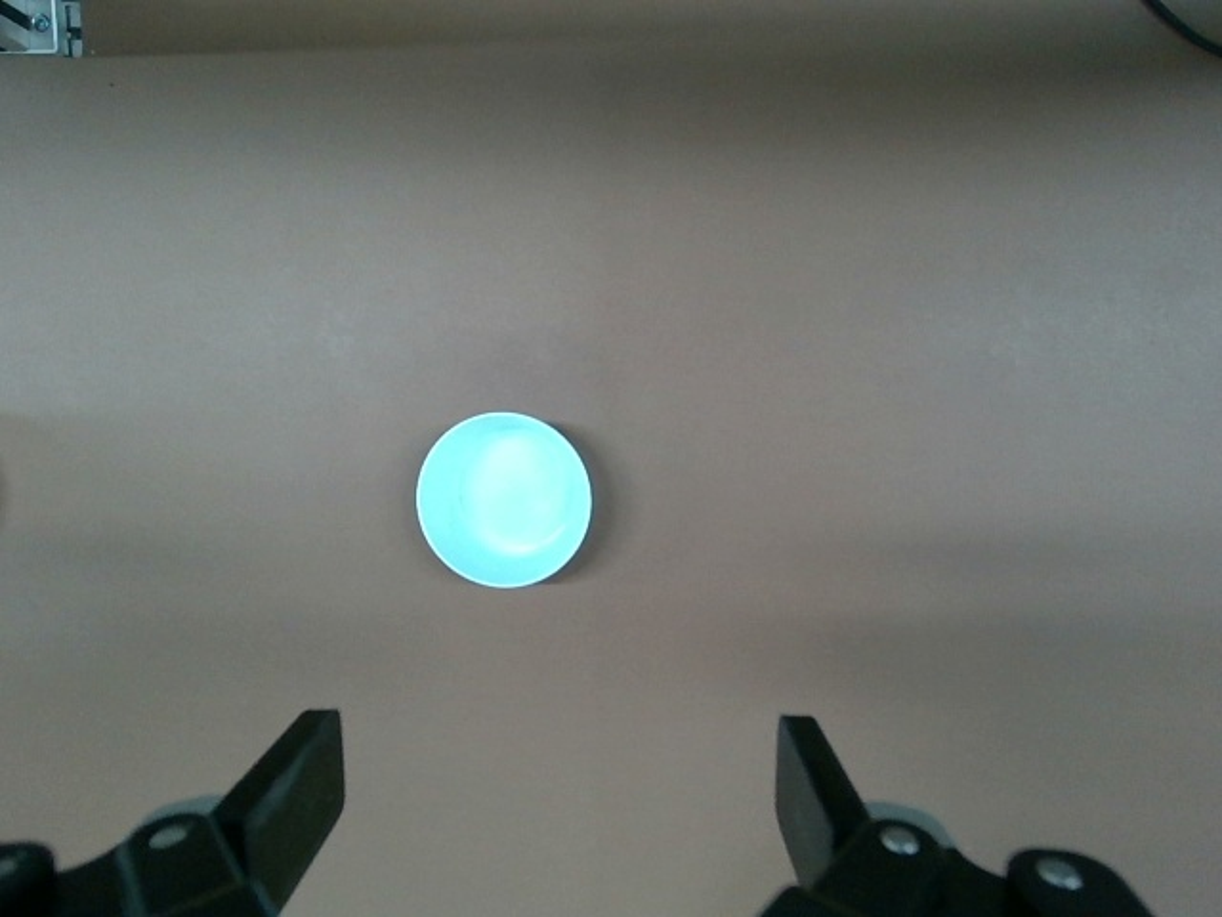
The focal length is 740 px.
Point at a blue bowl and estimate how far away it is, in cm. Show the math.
Position in the image: (505, 501)
Edge pixels: (441, 437), (567, 562)
Span in the image = sqrt((567 - 441)^2 + (562 - 437)^2) = 177 px
Physical span: about 12.3 cm
Distance = focal length * physical span / span in the image = 740 * 12.3 / 177 = 51.4 cm
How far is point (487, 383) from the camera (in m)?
0.541
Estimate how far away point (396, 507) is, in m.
0.552
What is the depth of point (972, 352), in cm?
51.4
